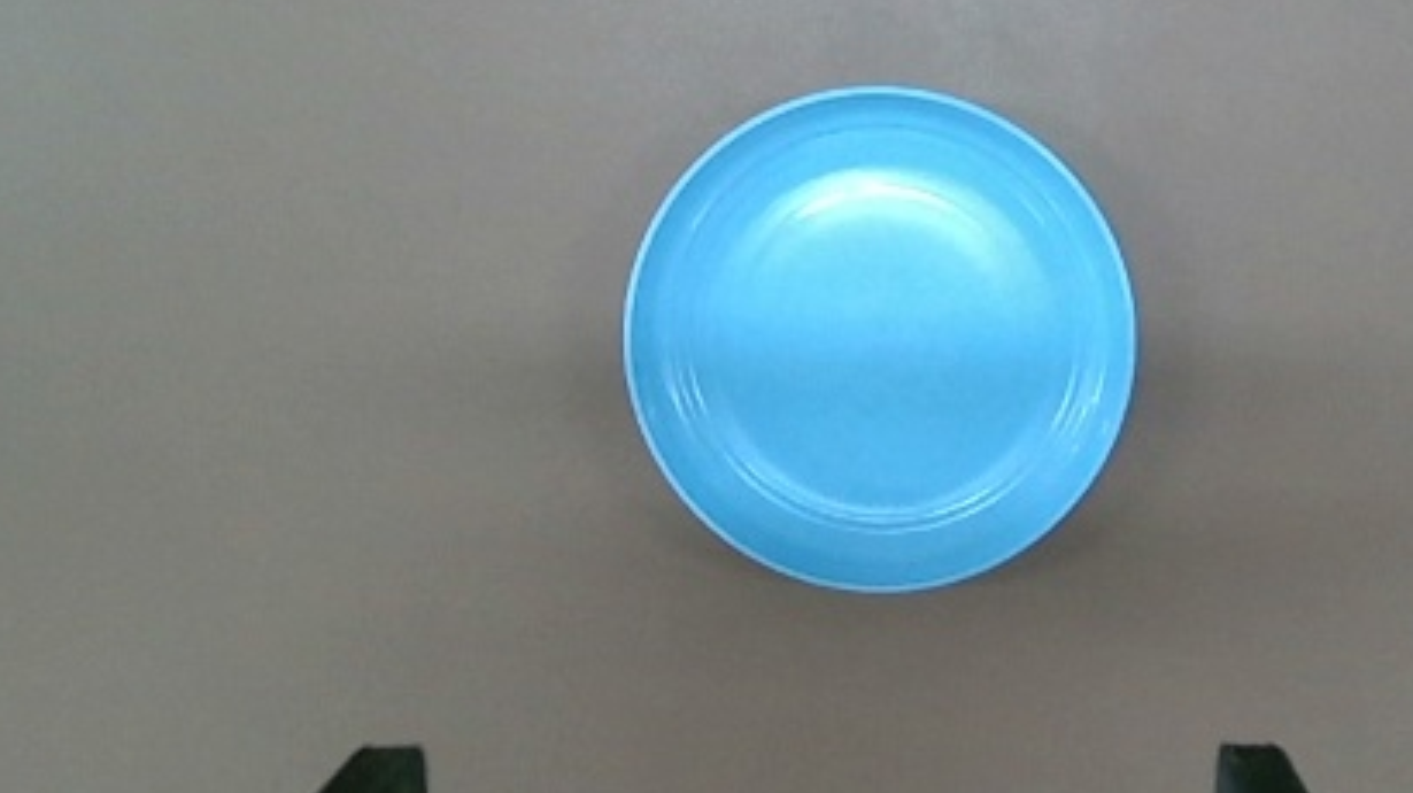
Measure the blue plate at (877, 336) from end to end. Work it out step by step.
Physical span: about 19.7 cm
Edges: (625, 339), (1135, 339)
Span in pixels = 1135 - 625 = 510 px
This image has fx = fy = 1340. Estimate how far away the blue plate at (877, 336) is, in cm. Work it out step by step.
Depth = focal length * physical span / span in pixels = 1340 * 19.7 / 510 = 51.8 cm
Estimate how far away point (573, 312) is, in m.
0.541
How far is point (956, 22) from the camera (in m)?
0.527
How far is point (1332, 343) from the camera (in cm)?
53.7
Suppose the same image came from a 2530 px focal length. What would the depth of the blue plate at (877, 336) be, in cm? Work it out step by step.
Depth = focal length * physical span / span in pixels = 2530 * 19.7 / 510 = 97.7 cm
